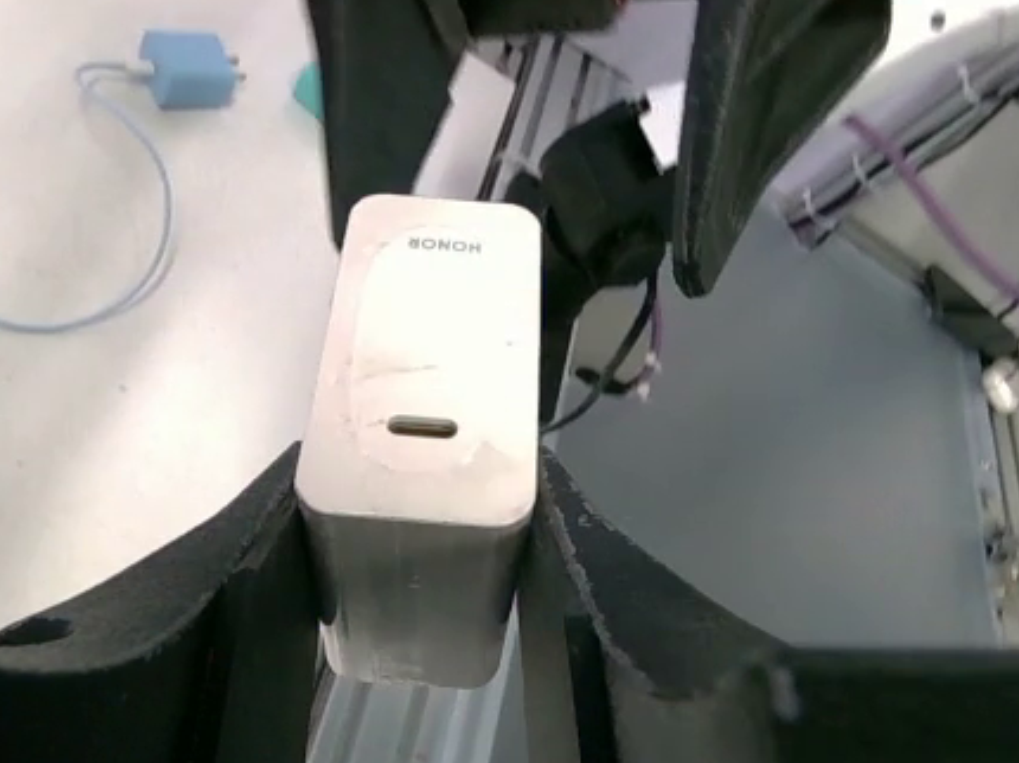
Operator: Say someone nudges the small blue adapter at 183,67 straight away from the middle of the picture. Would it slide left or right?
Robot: left
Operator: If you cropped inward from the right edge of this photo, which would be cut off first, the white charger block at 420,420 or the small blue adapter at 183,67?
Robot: the white charger block
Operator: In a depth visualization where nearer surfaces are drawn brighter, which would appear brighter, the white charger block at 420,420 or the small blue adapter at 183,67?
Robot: the white charger block
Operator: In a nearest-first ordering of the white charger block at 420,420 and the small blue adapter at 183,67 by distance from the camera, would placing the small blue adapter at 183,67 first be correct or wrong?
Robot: wrong
